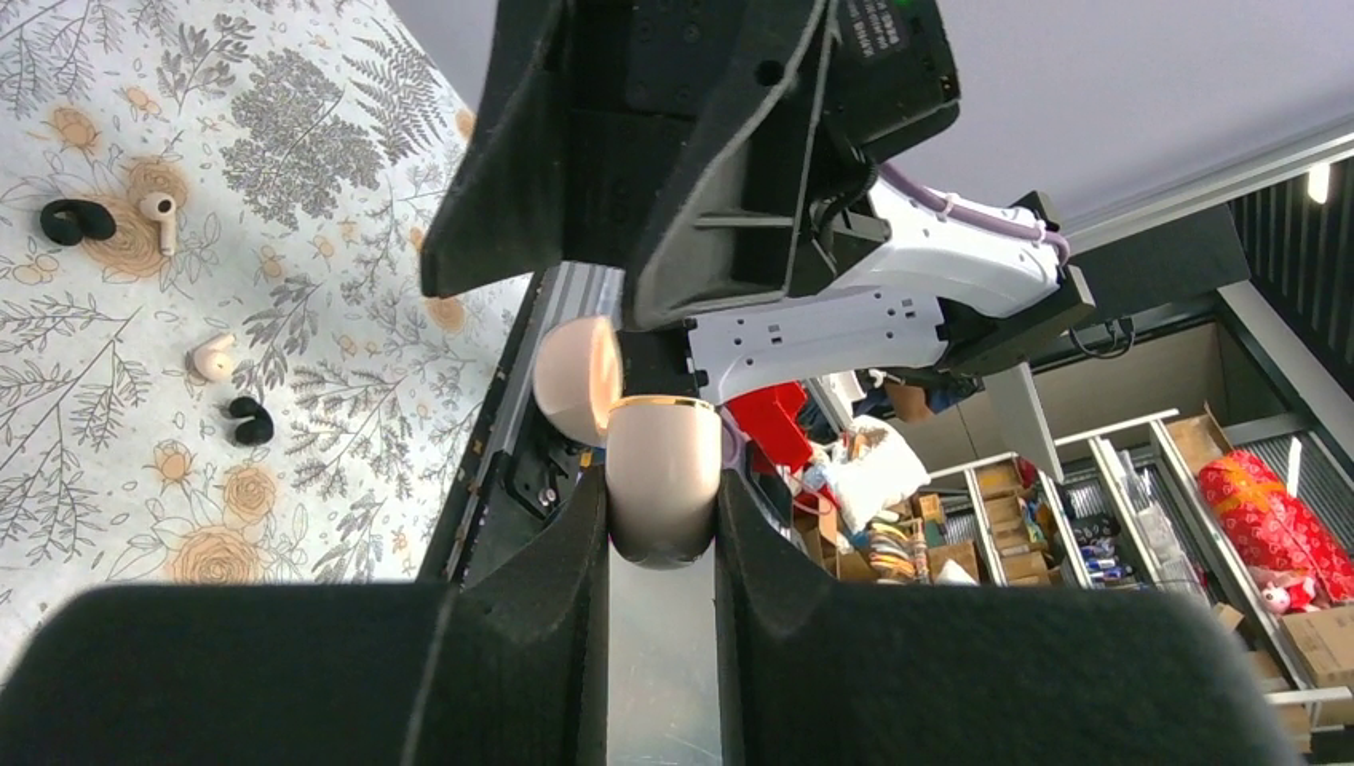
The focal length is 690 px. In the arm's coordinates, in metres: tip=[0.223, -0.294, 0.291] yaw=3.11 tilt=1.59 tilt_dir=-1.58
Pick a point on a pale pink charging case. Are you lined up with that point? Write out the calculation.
Pale pink charging case: at (663, 481)
Spot straight below the gripper: (45, 694)
Offset right in the image: about -0.019 m (as if seen from straight overhead; perspective puts the point's pixel right of the landing spot)
Offset up in the image: about -0.017 m (as if seen from straight overhead; perspective puts the point's pixel above the landing spot)
Image right, in the arm's axes = (cos(yaw), sin(yaw)) = (cos(3.11), sin(3.11)) = (-1.000, 0.032)
Image up, in the arm's axes = (-sin(yaw), cos(yaw)) = (-0.032, -1.000)
Move = offset right * image right + offset up * image up = -0.019 * (-1.000, 0.032) + (-0.017) * (-0.032, -1.000) = (0.020, 0.016) m
New position = tip + move = (0.223, -0.294) + (0.020, 0.016) = (0.243, -0.278) m
Distance to move = sqrt(0.020^2 + 0.016^2) = 0.026 m
Lined up (within 0.02 m)? 0.026 >= 0.02, so no
